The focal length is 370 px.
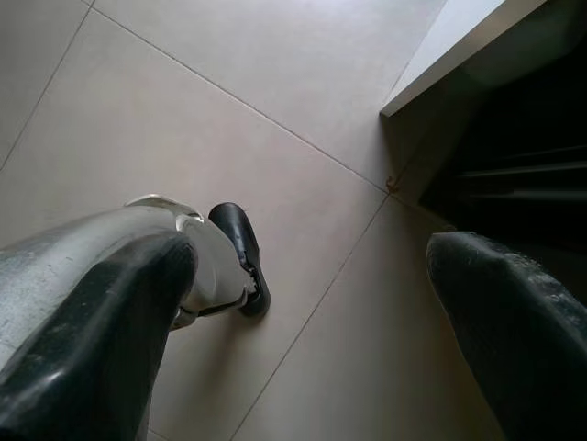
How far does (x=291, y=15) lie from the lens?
610mm

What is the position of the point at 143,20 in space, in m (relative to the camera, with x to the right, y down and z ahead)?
(-0.256, -0.333, 0.622)

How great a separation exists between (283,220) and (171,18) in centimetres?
39.1

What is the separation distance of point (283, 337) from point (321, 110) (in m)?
0.398

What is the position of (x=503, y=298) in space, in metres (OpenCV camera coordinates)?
(0.041, 0.016, 0.072)

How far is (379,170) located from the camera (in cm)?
63.2

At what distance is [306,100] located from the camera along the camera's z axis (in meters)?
0.624

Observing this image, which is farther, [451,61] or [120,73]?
[120,73]

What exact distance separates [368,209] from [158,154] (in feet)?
1.219

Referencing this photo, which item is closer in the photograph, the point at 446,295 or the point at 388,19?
the point at 446,295

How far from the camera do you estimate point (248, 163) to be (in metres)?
0.626

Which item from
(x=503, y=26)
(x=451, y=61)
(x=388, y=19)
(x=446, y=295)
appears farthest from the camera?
(x=388, y=19)

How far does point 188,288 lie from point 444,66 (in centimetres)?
37.1

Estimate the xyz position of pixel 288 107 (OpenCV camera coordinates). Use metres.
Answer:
(-0.010, -0.185, 0.626)

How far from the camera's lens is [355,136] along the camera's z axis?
62.7 cm

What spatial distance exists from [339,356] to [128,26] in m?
0.677

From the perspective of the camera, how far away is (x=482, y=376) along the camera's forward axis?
0.269 feet

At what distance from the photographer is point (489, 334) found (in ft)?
0.257

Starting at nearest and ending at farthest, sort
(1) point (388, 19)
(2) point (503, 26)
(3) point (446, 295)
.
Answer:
(3) point (446, 295)
(2) point (503, 26)
(1) point (388, 19)

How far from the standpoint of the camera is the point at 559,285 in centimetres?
6.9

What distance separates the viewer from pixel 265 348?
65.2 cm

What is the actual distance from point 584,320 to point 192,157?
2.029 feet

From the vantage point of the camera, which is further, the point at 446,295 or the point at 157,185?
the point at 157,185
